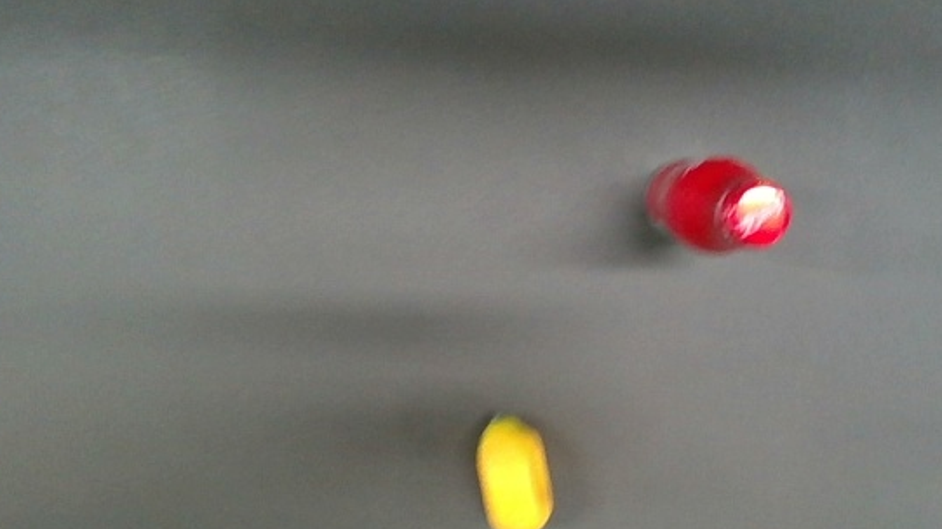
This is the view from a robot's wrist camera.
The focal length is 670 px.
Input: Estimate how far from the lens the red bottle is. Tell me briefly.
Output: The red bottle sits about 12.0 inches away.
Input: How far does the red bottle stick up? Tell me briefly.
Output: It stands 7.2 inches high.
